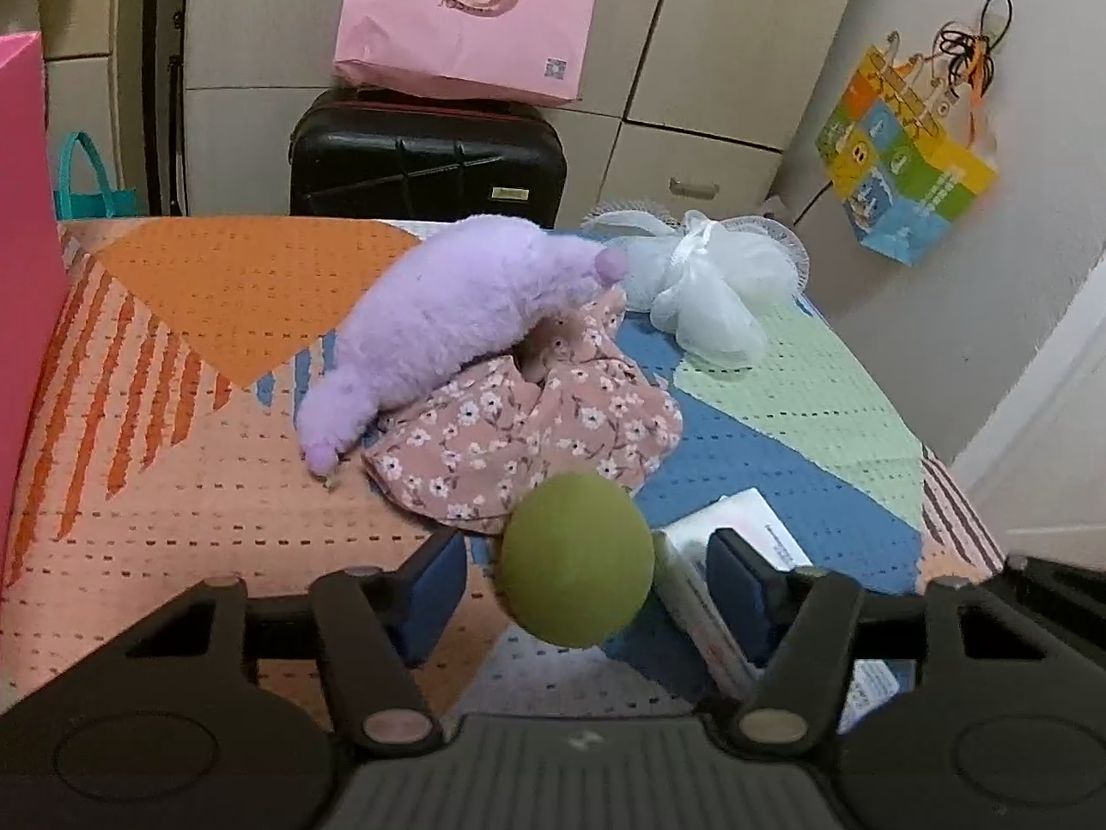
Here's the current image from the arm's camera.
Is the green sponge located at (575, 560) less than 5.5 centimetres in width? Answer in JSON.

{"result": true}

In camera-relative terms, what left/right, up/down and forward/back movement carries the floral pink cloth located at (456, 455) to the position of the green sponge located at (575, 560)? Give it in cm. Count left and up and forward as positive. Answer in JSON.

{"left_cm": -3.1, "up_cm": -2.1, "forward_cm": -2.3}

